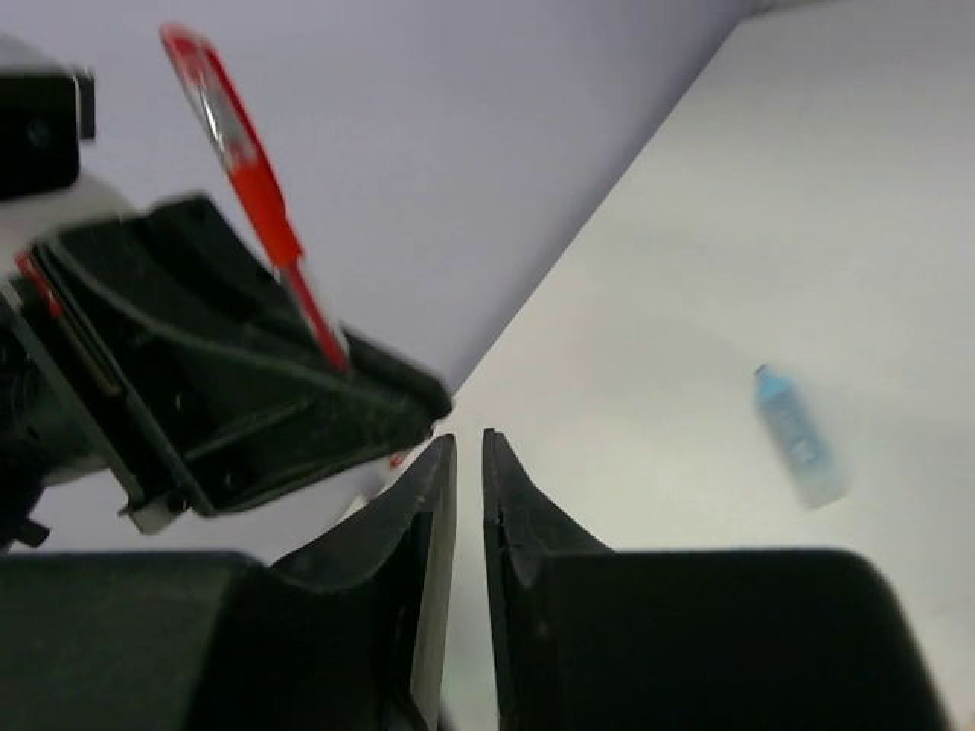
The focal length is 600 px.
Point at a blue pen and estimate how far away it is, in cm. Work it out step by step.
Pixel: (800, 445)
Edge pixels: (775, 444), (814, 425)
Apparent size = √((814 - 775)² + (444 - 425)²) = 43 px
Actual size ≈ 2.4 cm
Depth = focal length × actual size / apparent size = 600 × 2.4 / 43 = 33.5 cm
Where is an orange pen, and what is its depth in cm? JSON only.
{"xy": [194, 60], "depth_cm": 15.5}
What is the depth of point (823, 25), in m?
0.56
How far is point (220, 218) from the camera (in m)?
0.21
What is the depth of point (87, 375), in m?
0.18
